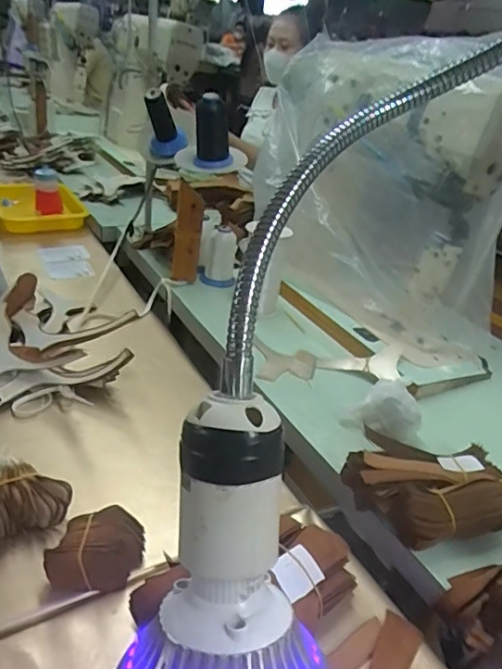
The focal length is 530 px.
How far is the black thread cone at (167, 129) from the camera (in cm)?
92.1
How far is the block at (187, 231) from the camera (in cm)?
97.8
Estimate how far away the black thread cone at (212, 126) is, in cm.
88.6
